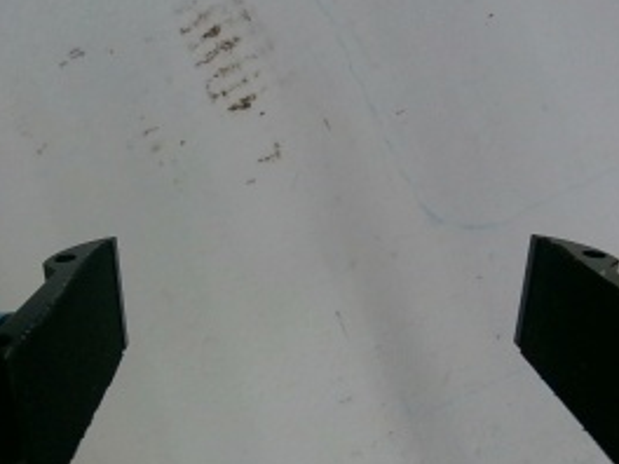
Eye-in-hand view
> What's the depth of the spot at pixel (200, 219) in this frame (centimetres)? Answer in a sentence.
The spot at pixel (200, 219) has a depth from the camera of 27.8 cm.
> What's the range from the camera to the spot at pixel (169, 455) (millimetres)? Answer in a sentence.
The camera sees the spot at pixel (169, 455) at a depth of 269 mm.
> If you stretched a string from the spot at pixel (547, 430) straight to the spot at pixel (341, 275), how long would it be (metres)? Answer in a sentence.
The distance of the spot at pixel (547, 430) from the spot at pixel (341, 275) is about 0.130 m.
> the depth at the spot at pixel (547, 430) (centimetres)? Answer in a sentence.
The distance from the camera to the spot at pixel (547, 430) is 26.8 cm.
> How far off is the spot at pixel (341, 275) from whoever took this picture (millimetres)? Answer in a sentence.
The distance between the lens and the spot at pixel (341, 275) is 275 mm.
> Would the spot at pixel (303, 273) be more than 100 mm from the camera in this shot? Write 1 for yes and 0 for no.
1
